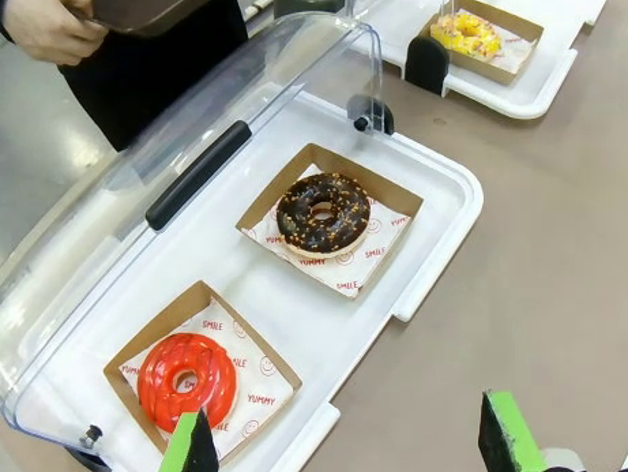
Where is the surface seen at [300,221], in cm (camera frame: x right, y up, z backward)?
(-1.3, 1.4, -48.3)

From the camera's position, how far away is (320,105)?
0.572m

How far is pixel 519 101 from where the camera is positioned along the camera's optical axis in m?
0.561

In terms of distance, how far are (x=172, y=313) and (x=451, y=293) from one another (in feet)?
0.884

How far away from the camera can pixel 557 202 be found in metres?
0.504

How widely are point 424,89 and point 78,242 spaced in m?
0.455

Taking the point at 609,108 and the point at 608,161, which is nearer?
the point at 608,161

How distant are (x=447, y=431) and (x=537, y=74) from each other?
1.547ft

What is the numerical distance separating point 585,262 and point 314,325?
292 millimetres

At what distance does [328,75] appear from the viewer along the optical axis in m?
0.437

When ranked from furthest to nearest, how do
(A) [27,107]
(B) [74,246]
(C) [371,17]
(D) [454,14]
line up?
(A) [27,107]
(C) [371,17]
(D) [454,14]
(B) [74,246]

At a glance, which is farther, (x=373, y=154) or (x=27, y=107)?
(x=27, y=107)

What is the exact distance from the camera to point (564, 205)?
502 mm

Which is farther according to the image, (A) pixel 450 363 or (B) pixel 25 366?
(A) pixel 450 363

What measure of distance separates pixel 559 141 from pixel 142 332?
51.6 cm

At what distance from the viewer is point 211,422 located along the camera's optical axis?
1.297ft

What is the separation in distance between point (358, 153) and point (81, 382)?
38.6cm

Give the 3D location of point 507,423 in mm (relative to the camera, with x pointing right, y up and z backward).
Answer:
(52, -50, -119)

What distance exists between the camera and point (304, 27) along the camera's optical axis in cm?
39.7

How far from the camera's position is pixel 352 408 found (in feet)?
1.381

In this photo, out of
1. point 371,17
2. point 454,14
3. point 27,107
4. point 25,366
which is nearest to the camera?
point 25,366

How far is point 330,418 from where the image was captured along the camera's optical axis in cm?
39.6

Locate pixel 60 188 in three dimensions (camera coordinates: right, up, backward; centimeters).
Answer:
(-100.9, 19.6, -178.6)
